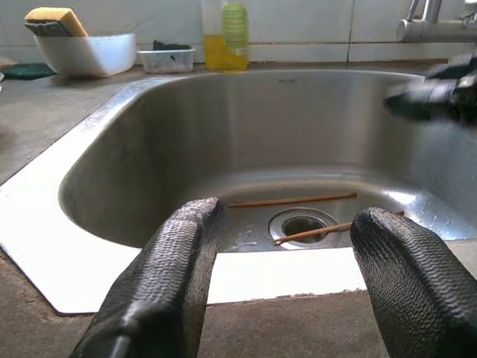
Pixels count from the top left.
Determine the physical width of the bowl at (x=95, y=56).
5.3 centimetres.
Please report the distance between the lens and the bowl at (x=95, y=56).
45.1 centimetres.
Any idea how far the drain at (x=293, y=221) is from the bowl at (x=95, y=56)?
36.5 centimetres.
